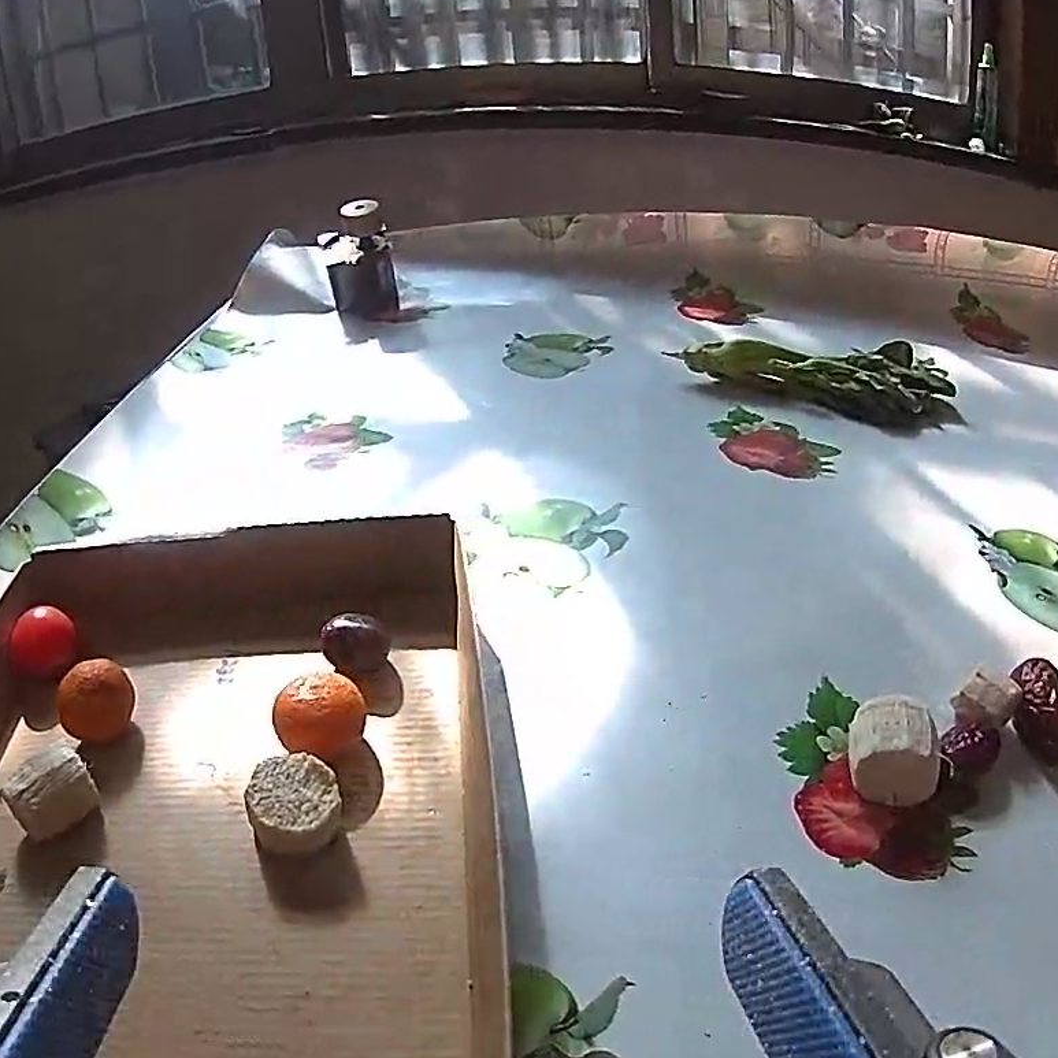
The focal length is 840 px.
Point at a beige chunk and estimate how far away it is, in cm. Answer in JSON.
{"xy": [294, 806], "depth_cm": 25.8}
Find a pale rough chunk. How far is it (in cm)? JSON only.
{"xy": [895, 769], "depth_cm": 25.0}
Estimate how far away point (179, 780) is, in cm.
29.7
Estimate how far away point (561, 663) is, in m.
0.333
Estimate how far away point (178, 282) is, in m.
1.371
